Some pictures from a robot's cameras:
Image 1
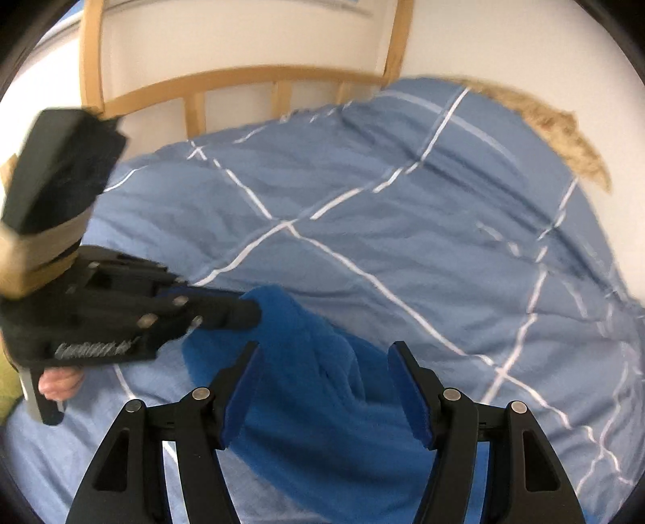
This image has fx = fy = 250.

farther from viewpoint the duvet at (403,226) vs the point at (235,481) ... duvet at (403,226)
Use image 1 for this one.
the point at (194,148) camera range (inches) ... 17
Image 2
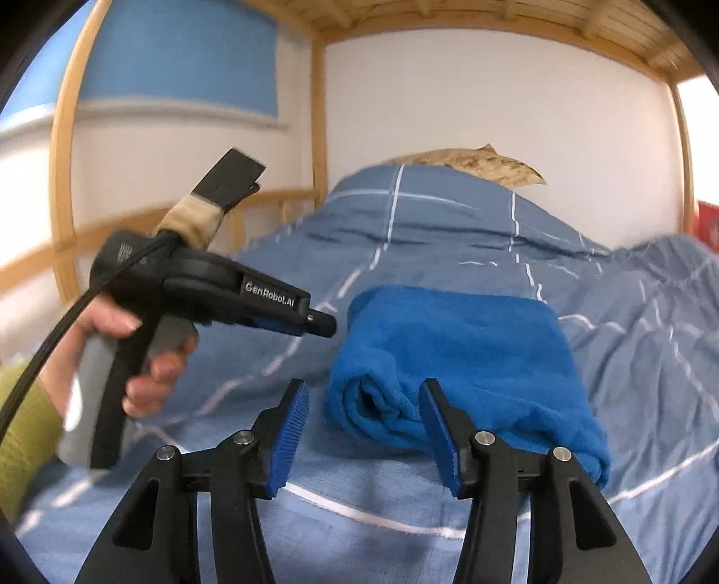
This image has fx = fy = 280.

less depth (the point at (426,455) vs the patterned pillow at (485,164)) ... point at (426,455)
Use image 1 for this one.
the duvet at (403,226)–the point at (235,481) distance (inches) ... 14
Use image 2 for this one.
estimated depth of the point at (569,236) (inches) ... 27
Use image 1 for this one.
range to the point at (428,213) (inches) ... 14
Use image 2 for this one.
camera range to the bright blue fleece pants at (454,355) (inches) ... 7
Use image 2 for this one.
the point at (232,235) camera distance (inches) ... 31
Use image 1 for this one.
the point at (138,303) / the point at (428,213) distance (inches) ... 15
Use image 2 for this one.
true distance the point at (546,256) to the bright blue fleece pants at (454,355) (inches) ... 26
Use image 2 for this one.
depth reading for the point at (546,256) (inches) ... 25
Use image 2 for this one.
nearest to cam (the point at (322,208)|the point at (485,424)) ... point at (485,424)
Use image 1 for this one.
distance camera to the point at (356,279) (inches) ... 11
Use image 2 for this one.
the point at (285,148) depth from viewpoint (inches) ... 41
